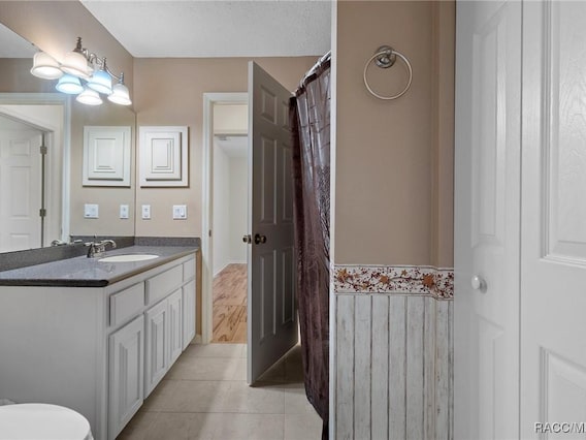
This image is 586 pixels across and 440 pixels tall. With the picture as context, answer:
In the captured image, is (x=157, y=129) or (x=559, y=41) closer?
(x=559, y=41)

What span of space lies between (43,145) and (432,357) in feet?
7.00

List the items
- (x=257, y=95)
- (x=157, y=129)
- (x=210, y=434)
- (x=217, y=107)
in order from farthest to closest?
(x=217, y=107) > (x=157, y=129) > (x=257, y=95) > (x=210, y=434)

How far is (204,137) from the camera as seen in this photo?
2.67 m

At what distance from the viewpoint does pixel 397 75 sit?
3.84 ft

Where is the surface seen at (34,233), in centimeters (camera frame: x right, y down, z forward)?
(-136, 7, 163)

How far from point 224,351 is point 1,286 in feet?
5.28

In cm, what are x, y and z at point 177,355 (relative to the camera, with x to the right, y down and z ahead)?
(-80, 94, 218)

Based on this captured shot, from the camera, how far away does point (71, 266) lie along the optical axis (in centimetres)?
157

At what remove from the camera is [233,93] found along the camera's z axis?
266 centimetres

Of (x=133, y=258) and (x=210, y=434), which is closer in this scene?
(x=210, y=434)

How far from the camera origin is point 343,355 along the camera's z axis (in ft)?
3.92

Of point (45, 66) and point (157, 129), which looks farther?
point (157, 129)

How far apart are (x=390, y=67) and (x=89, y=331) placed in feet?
5.16

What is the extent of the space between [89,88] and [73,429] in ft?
6.44

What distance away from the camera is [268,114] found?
7.24ft

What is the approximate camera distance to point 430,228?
118 centimetres

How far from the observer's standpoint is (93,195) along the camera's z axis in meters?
2.20

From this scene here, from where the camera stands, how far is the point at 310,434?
163cm

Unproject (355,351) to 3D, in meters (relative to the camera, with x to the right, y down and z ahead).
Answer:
(0.23, 0.49, 1.19)

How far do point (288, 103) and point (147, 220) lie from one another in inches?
59.7

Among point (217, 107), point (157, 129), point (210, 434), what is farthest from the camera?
point (217, 107)

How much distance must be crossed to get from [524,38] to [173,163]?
242cm
